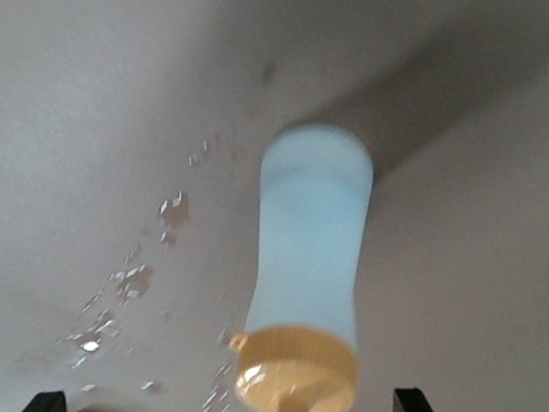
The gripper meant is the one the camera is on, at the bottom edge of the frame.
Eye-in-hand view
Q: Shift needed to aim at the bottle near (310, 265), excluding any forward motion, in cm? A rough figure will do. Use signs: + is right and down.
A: 3, -2
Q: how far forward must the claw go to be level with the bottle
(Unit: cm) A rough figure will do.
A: 10
